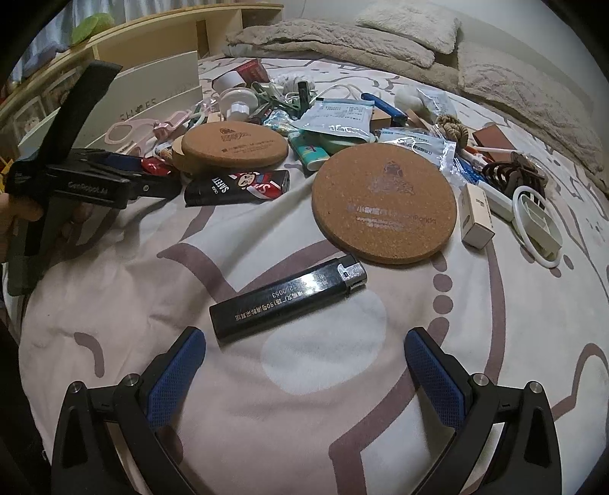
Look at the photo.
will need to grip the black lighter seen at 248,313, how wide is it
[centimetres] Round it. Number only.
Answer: 2
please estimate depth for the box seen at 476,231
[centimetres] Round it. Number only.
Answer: 12
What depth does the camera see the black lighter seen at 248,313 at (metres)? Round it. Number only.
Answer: 0.10
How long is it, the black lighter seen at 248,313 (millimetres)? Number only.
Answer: 77
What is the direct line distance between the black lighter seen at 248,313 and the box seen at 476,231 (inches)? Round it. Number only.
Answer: 6
